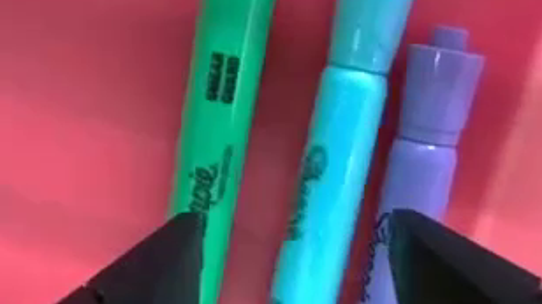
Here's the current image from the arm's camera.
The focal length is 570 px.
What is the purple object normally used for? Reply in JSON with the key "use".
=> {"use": "marking or highlighting text"}
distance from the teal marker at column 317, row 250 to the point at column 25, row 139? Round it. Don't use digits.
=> Three inches.
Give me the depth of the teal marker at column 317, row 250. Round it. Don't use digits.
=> Six inches.
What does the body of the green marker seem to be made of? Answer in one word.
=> plastic
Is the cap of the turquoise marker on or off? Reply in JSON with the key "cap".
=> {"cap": "on"}
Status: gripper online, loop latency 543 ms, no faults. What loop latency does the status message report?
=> 543 ms
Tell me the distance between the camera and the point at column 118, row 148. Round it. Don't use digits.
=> Six inches.
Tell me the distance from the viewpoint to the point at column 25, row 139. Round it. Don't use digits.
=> Six inches.
